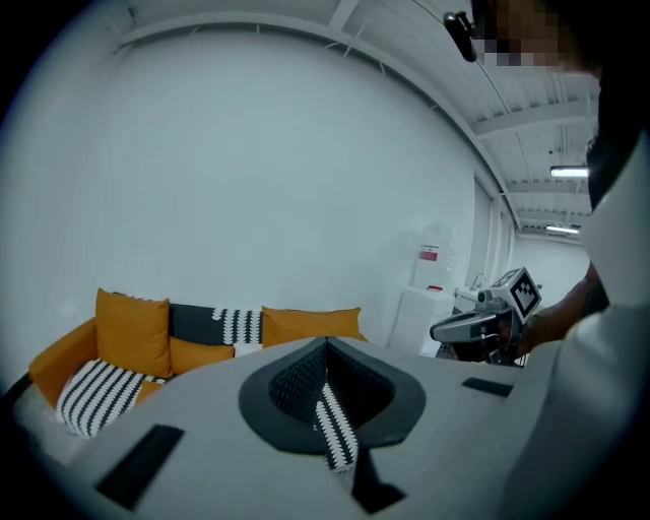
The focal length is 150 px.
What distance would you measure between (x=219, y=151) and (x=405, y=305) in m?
1.528

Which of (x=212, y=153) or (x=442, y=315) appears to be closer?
(x=212, y=153)

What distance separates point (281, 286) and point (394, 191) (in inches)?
38.56

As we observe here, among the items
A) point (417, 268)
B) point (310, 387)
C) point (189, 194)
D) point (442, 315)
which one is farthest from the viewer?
point (417, 268)

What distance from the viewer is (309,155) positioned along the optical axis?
756 mm

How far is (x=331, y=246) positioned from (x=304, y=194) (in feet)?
1.073

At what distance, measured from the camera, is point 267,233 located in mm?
753

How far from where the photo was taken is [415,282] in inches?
41.14

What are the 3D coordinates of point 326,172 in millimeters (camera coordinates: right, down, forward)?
(14, -506, 802)

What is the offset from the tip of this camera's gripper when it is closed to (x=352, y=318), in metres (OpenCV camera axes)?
(0.149, 0.262, 0.683)

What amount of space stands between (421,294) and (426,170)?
1.037 metres

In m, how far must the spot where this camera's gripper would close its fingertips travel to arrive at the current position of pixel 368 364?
0.047

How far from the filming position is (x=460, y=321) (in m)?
0.178

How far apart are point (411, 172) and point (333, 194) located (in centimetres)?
72.5

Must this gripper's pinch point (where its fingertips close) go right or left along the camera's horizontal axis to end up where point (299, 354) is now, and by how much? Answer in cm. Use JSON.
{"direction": "left", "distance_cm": 2.2}

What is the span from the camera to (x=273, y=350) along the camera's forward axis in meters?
0.080

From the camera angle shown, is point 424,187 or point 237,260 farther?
point 424,187

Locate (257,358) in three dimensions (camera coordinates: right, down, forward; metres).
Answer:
(-0.036, 0.052, 0.070)

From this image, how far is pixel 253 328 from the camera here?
71.4 cm

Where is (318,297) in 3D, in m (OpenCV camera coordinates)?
(-0.033, 0.219, 0.897)

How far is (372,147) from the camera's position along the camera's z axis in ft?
2.850

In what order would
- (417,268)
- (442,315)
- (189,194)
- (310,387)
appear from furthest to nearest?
(417,268)
(442,315)
(189,194)
(310,387)

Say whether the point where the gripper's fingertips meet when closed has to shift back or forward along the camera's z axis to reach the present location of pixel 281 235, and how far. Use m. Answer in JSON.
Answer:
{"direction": "forward", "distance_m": 0.668}

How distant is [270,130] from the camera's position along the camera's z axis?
2.180ft

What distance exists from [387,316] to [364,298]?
1.001 feet

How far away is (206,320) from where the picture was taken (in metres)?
0.637
